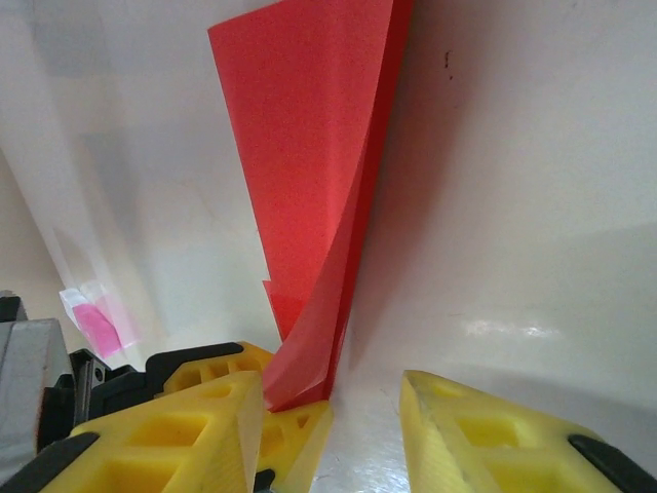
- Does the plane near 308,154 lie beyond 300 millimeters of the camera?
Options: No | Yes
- No
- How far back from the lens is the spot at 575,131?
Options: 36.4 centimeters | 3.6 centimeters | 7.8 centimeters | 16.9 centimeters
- 7.8 centimeters
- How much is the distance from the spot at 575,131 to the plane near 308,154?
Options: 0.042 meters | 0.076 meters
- 0.076 meters
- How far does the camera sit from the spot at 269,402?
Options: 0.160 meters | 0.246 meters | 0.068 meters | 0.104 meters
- 0.160 meters
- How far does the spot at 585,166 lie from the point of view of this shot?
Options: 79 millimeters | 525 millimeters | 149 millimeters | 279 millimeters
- 79 millimeters
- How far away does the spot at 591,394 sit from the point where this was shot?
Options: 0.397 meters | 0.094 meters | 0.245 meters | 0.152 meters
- 0.094 meters
